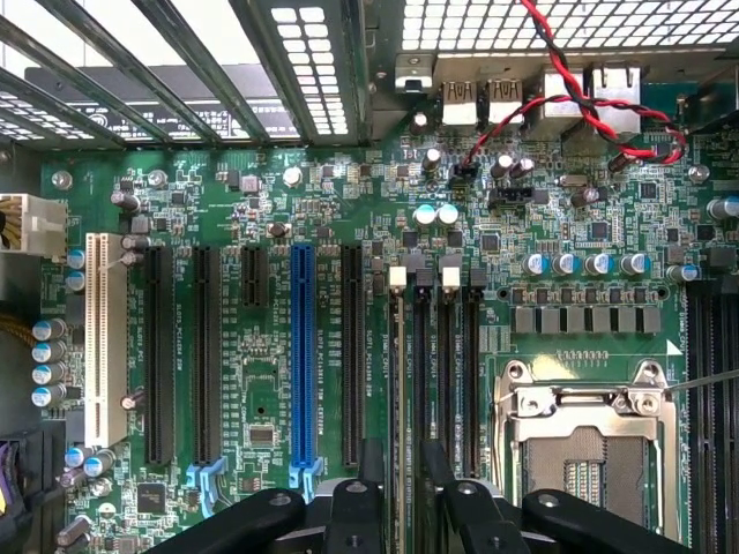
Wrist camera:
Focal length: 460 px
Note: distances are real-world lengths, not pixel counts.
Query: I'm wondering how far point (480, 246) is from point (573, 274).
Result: 4.1 centimeters
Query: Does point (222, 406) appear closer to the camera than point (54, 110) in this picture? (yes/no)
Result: no
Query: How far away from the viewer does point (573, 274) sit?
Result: 19.1 centimeters
